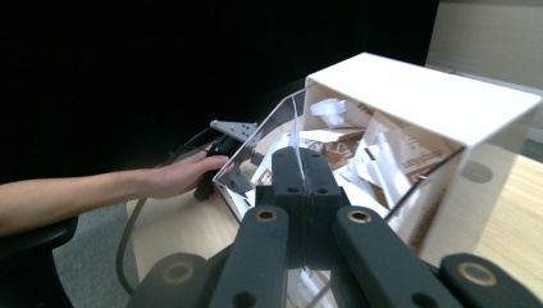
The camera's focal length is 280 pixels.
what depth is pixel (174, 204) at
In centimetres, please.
I'd estimate 51.6 centimetres.
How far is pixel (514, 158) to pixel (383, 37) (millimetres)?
I get 1044 millimetres.
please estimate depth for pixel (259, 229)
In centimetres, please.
6.5 centimetres, roughly.
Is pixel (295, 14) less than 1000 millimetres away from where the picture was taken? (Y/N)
Y.
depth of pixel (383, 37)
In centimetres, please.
107.5 centimetres.
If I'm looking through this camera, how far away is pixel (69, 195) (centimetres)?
40.3 centimetres or so.
